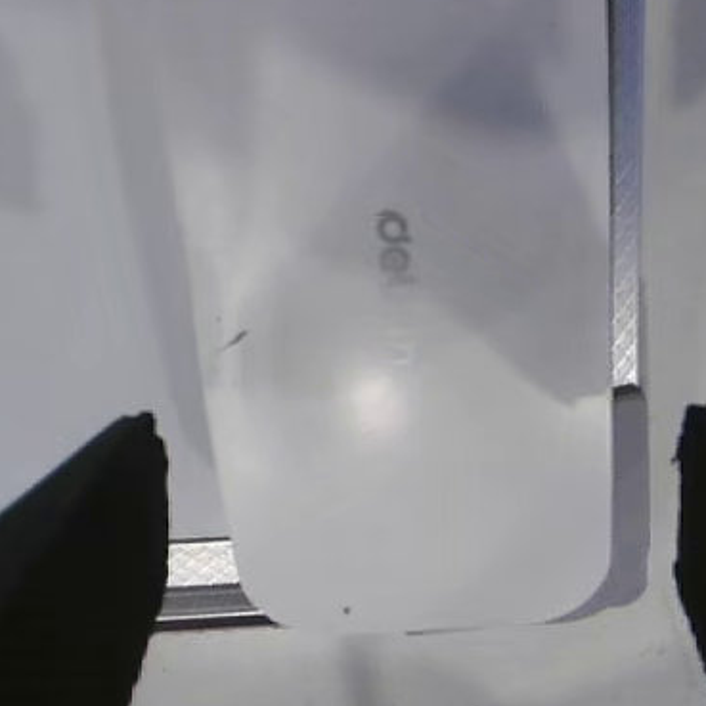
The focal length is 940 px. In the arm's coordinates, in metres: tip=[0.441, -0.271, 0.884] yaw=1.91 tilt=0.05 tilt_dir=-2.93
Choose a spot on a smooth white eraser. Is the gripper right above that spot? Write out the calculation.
Smooth white eraser: pixel (395, 232)
Where the gripper would land: (414, 374)
Error right in the picture ~ -0.003 m
Error up in the picture ~ 0.022 m
Picture right, in the arm's axes = (cos(yaw), sin(yaw)) = (cos(1.91), sin(1.91)) = (-0.333, 0.943)
Picture up, in the arm's axes = (-sin(yaw), cos(yaw)) = (-0.943, -0.333)
Move = error right * picture right + error up * picture up = -0.003 * (-0.333, 0.943) + 0.022 * (-0.943, -0.333) = (-0.020, -0.010) m
Goal = tip + move = (0.441, -0.271) + (-0.020, -0.010) = (0.421, -0.281) m
Distance to move = sqrt((-0.020)**2 + (-0.010)**2) = 0.022 m
Lined up (within 0.02 m)? 0.022 >= 0.02, so no
